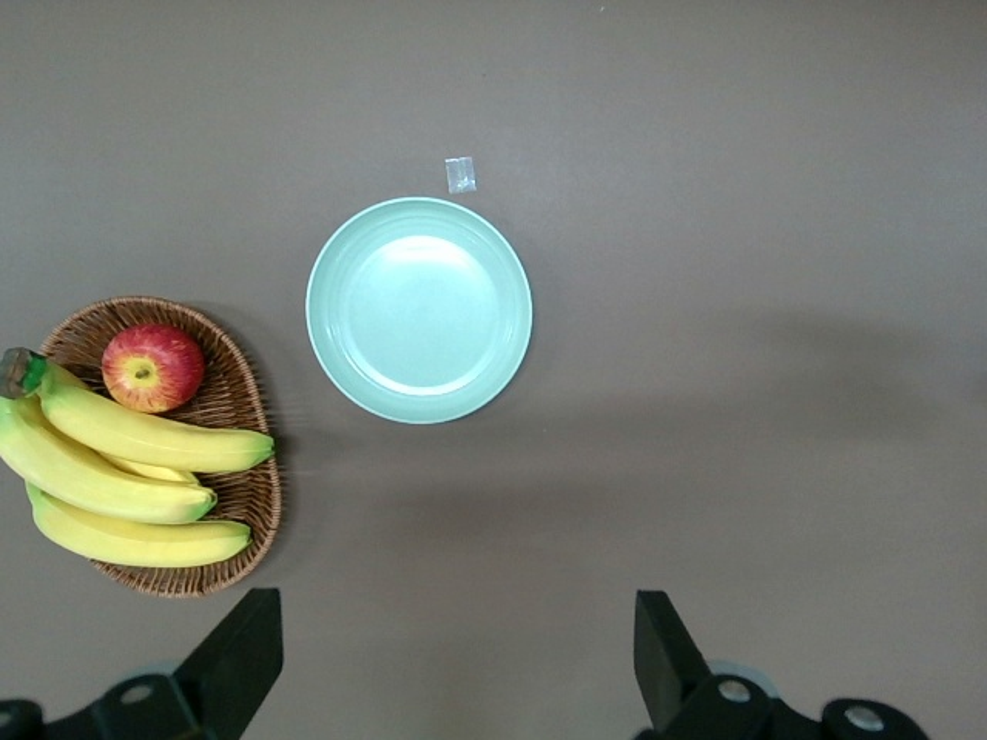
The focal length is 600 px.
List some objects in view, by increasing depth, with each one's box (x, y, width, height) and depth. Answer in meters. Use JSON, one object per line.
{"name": "red apple", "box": [102, 324, 103, 89], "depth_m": 0.478}
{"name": "yellow banana bunch", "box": [0, 348, 273, 219], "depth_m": 0.483}
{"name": "clear tape piece", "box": [446, 157, 31, 37], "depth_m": 0.527}
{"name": "turquoise plate", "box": [307, 197, 225, 227], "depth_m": 0.540}
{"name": "brown wicker basket", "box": [40, 296, 242, 302], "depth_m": 0.543}

